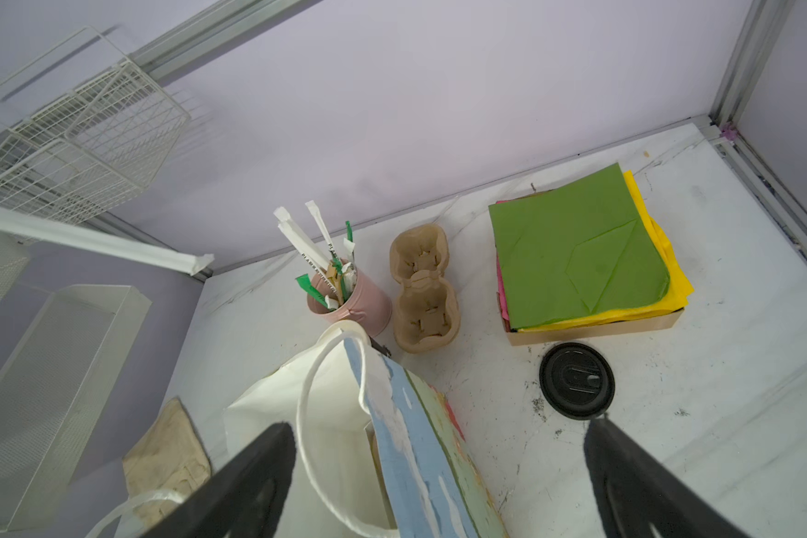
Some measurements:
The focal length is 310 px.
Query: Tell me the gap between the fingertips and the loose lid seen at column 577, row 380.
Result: 36.0 cm in a straight line.
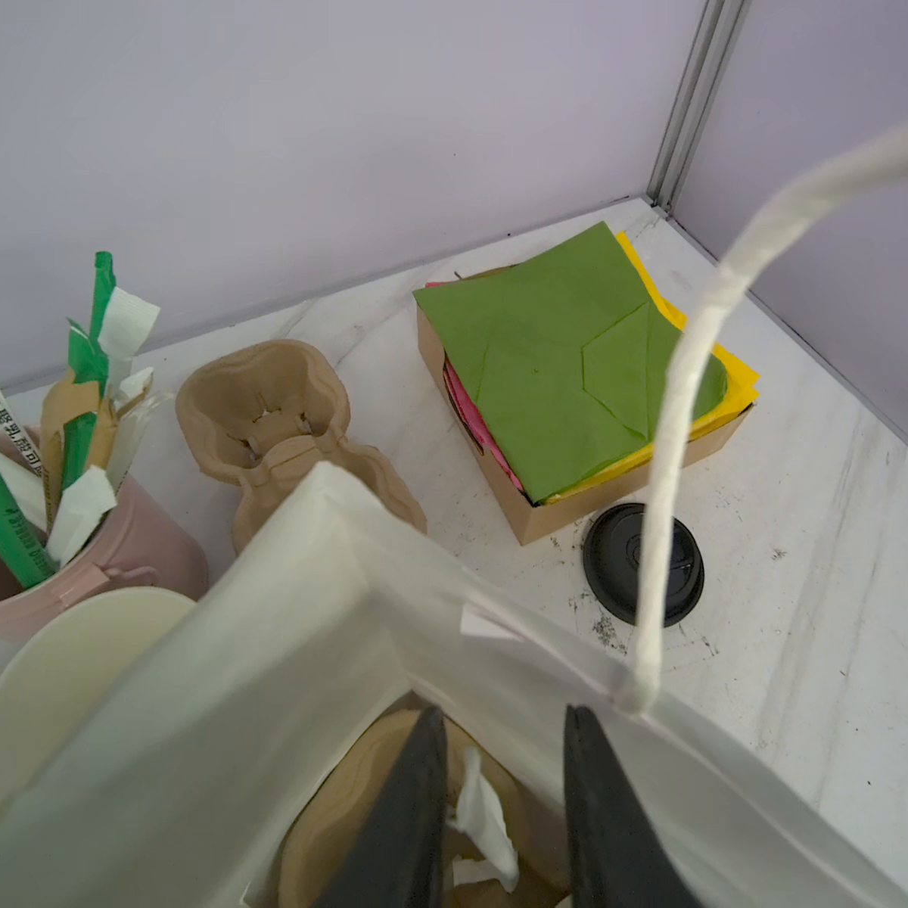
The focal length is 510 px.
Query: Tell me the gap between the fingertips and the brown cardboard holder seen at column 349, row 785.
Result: 21.0 cm in a straight line.
